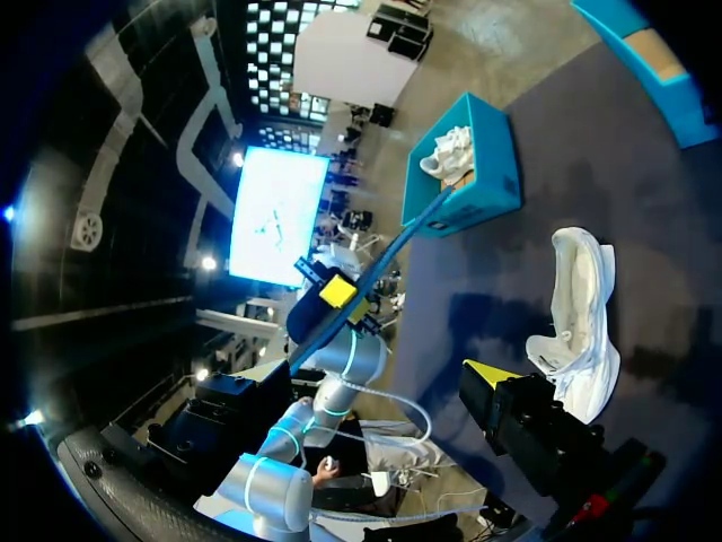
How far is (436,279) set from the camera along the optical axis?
76.8cm

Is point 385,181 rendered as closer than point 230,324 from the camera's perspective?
Yes

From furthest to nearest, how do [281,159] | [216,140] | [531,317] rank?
[216,140], [281,159], [531,317]

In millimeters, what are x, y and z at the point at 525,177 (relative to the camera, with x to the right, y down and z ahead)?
(337, -227, 429)

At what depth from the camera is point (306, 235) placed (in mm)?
1716

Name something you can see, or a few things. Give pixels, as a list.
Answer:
- insole (392, 251)

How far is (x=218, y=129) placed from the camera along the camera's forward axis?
4058 millimetres

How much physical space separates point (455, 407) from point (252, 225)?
171.9cm

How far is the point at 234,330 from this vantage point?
5.42 meters

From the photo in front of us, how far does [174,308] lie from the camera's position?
4.04 m

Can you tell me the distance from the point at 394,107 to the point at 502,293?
5.94m

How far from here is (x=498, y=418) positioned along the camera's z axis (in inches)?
2.69

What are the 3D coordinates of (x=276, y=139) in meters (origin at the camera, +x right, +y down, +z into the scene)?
(-2.832, -3.919, 5.490)

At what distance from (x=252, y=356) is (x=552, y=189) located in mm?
7017

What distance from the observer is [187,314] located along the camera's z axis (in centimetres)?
453.9

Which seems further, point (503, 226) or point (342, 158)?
point (342, 158)

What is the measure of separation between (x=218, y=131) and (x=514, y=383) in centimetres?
677.4

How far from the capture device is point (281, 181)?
1.53 metres
